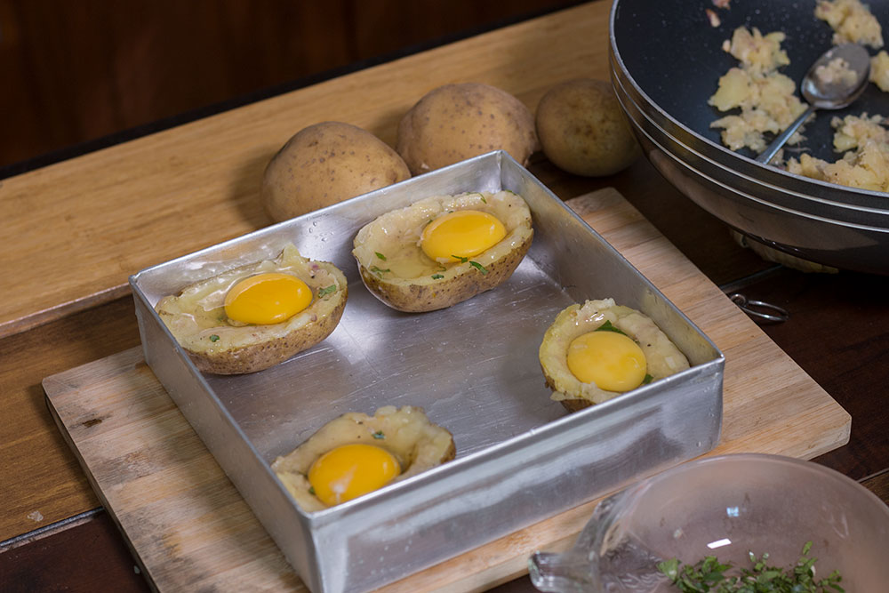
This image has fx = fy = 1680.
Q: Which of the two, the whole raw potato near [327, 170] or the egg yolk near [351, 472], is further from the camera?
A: The whole raw potato
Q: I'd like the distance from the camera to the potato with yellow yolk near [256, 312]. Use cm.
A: Approx. 80.2 cm
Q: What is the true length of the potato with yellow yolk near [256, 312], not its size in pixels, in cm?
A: Approx. 8.5 cm
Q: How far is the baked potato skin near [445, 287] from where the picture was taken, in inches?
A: Approx. 32.2 in
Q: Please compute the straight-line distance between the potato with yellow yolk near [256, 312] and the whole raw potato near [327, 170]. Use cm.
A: Approx. 12.4 cm
